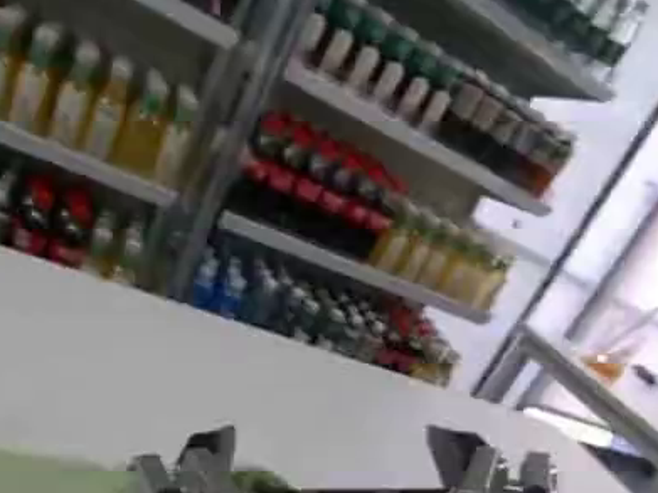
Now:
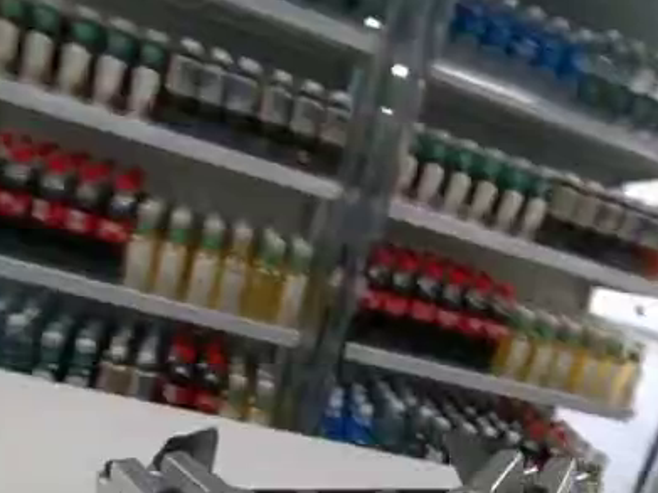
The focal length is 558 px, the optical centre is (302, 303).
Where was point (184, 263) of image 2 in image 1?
[47, 92]
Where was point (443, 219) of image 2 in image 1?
[344, 95]
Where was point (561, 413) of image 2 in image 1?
[428, 311]
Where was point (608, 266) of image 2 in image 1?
[497, 175]
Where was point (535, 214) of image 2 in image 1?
[438, 108]
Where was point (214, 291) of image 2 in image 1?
[82, 132]
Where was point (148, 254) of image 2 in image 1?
[3, 74]
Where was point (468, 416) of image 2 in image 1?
[339, 302]
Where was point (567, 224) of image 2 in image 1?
[467, 125]
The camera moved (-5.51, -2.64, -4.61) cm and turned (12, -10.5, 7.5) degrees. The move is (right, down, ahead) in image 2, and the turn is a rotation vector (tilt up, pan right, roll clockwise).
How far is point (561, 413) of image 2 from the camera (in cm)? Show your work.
In image 1: (428, 311)
Lens distortion: small
Corrected for the turn = (428, 311) rotated by (-12, 10.5, -7.5) degrees = (554, 409)
Shift in x = 554 - 561 = -7 px, too small to triangulate
Estimated depth ~ 207.0 cm
